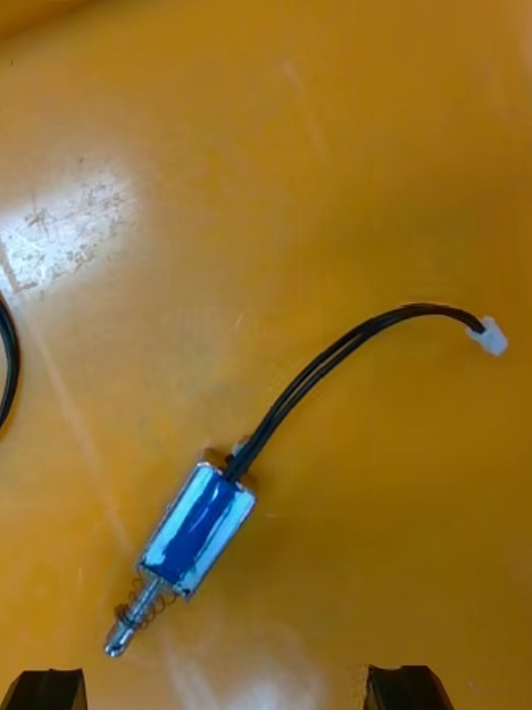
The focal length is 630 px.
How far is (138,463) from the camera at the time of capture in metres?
0.15

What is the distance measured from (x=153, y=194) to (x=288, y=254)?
0.03 m

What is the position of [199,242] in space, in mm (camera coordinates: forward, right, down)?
(143, -15, -25)

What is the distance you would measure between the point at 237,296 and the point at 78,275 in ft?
0.12

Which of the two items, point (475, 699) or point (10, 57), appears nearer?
point (10, 57)

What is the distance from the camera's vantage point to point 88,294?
0.468 ft

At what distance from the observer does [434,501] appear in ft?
0.50

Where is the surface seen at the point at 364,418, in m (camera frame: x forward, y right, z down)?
(0.150, 0.023, 0.015)

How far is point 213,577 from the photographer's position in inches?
5.96

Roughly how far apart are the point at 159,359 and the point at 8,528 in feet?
0.18

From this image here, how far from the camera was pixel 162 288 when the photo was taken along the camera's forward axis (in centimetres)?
14.3

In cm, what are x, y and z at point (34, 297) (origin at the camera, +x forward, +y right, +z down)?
(14.2, -5.3, -1.3)

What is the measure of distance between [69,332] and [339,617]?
96 millimetres

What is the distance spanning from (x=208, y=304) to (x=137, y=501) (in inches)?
1.99

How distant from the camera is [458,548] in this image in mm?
154

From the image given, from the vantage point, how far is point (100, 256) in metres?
0.14

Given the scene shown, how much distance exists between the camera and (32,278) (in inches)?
5.57

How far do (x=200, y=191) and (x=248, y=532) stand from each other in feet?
0.27

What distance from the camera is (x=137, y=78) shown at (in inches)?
5.44
